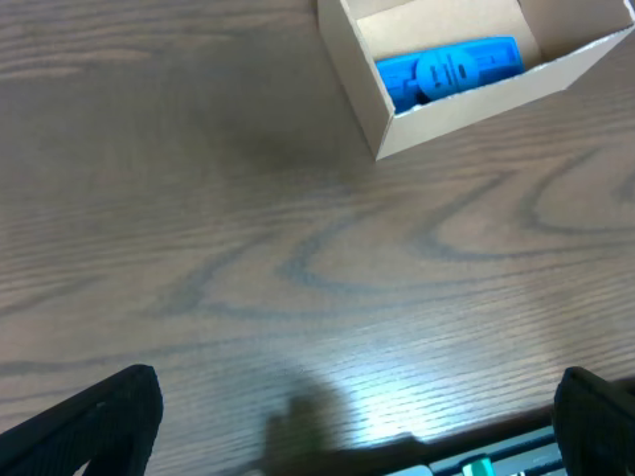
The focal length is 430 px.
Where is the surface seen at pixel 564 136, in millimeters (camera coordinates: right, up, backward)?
(223, 92, -368)

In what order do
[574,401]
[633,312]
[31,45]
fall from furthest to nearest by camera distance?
[31,45] → [633,312] → [574,401]

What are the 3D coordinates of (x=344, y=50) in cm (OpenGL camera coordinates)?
(2.1, 14.3, -32.7)

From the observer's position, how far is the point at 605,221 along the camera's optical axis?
35.7 centimetres

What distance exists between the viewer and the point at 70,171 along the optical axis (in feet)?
1.235

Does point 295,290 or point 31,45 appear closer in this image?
point 295,290

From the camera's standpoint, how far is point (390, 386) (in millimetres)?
346

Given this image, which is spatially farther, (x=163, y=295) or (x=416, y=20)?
(x=416, y=20)

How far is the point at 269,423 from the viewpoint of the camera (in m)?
0.345

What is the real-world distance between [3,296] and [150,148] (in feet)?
0.543

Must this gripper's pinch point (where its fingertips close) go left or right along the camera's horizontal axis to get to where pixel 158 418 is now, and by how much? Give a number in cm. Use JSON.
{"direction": "left", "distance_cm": 4.4}

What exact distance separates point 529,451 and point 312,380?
0.178 metres

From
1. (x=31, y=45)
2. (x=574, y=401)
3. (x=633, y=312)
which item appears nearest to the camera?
(x=574, y=401)

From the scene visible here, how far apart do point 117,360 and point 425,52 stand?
0.357 m

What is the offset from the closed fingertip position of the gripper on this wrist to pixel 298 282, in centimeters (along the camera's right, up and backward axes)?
(-2.2, -0.3, -26.4)

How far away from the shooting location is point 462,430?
339 mm

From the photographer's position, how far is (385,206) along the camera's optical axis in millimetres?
365

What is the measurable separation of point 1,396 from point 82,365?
64mm

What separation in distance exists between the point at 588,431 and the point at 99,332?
0.362 m

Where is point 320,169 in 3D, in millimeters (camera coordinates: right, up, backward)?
(4, 58, -370)

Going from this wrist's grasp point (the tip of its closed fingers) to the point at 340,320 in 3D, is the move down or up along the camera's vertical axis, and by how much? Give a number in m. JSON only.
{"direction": "down", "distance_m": 0.034}

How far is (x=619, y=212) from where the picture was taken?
0.358 m

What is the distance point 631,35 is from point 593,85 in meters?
0.067

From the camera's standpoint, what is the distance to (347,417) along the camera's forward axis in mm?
344

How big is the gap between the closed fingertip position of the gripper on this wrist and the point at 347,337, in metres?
0.262

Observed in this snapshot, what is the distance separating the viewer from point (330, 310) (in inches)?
13.99

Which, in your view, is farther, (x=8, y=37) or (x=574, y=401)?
(x=8, y=37)
